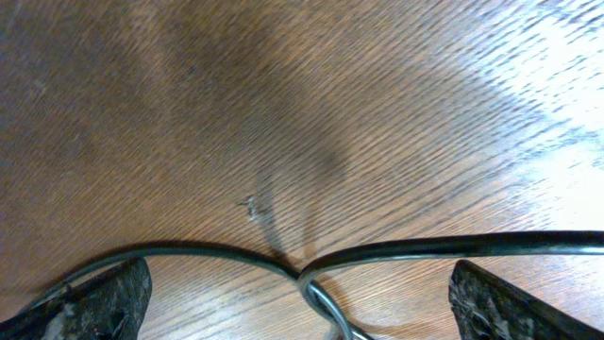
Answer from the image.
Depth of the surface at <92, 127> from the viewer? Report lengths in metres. Maybe 0.123 m.
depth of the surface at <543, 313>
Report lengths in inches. I'd estimate 2.5 in.
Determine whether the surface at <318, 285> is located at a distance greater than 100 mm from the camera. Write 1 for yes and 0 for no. 1
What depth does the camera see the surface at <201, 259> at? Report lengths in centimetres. 16.5 cm.
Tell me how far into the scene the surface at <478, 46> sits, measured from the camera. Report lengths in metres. It's about 0.097 m away.
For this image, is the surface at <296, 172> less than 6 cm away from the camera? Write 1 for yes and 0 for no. 0
